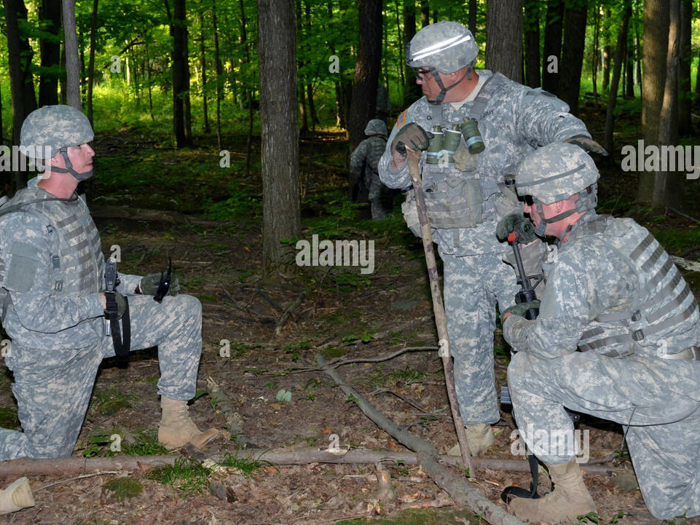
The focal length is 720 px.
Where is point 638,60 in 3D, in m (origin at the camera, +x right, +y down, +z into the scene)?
(11.66, -8.14, 29.70)

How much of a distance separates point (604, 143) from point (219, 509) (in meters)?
17.1

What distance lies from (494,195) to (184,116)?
1929 cm

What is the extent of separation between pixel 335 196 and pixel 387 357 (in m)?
9.17

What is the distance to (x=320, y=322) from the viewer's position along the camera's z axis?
25.4 ft

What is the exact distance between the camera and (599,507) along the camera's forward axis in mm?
4038

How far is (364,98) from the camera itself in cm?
1357

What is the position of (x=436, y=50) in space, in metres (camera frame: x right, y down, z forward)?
(0.53, -1.30, 4.50)

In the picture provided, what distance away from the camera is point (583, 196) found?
3720mm

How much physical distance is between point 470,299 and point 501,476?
1.14 metres

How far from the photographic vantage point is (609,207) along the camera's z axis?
41.5 feet

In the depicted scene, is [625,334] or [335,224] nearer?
[625,334]

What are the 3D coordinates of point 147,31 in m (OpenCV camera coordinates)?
(-6.09, -6.93, 21.80)

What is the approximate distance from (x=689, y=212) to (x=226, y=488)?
37.2ft

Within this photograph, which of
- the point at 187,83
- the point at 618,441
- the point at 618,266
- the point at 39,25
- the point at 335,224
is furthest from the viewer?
the point at 187,83

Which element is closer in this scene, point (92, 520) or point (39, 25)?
point (92, 520)

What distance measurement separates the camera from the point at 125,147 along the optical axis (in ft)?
74.3

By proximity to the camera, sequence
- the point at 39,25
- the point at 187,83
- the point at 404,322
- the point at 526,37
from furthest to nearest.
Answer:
the point at 187,83, the point at 526,37, the point at 39,25, the point at 404,322

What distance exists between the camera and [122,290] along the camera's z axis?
4902 millimetres

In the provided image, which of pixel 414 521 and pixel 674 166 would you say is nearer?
pixel 414 521

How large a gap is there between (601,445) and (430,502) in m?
1.46

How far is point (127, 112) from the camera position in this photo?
94.9 ft

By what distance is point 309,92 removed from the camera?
22307mm
